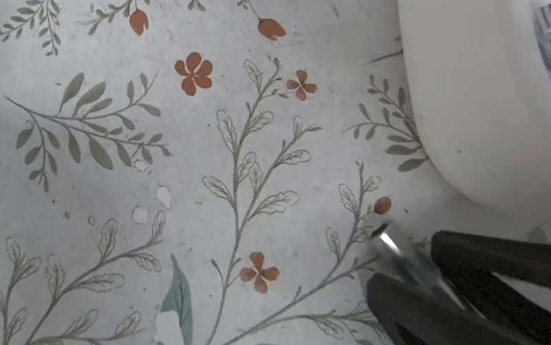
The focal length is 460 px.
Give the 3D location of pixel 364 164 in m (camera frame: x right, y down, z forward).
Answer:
(0.032, -0.003, 0.204)

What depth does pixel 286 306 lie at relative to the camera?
18.2 cm

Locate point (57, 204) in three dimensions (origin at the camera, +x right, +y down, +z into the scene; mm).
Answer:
(-80, 11, 159)

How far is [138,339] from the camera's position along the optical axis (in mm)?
161

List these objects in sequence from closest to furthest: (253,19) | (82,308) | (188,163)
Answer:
(82,308) < (188,163) < (253,19)

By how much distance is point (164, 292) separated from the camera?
0.167 metres

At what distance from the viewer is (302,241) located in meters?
0.189

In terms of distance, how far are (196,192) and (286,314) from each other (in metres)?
0.054

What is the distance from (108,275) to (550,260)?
141mm

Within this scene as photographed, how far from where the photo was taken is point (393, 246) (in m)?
0.200

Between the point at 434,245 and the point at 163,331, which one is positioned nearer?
the point at 163,331

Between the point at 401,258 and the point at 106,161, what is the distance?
4.62 inches

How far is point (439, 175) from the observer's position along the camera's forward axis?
212 mm

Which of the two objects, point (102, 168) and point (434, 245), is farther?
point (434, 245)

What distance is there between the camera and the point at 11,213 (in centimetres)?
15.2

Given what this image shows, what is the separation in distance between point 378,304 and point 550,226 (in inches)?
3.15

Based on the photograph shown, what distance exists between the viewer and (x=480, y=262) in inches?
7.39

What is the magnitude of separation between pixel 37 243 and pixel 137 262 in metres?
0.038

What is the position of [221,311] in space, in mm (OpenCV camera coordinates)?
(-20, 48, 174)

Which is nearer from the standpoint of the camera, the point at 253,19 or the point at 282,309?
the point at 282,309

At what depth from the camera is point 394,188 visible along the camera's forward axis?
0.674ft

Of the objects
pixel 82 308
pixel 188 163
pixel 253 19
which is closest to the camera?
pixel 82 308

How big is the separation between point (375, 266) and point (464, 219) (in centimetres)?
4.1
